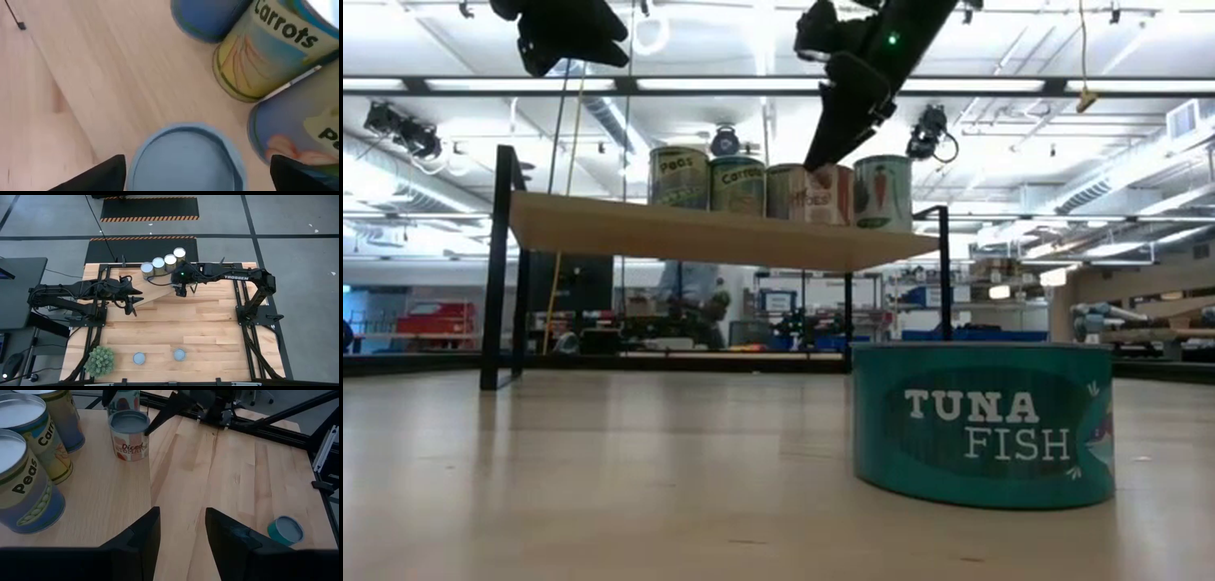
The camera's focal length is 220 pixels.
What's the horizontal offset of the blue-topped can near x=186, y=184 from the tool tip in this view, in inches? Digits only. Positive means right.
Answer: -0.3
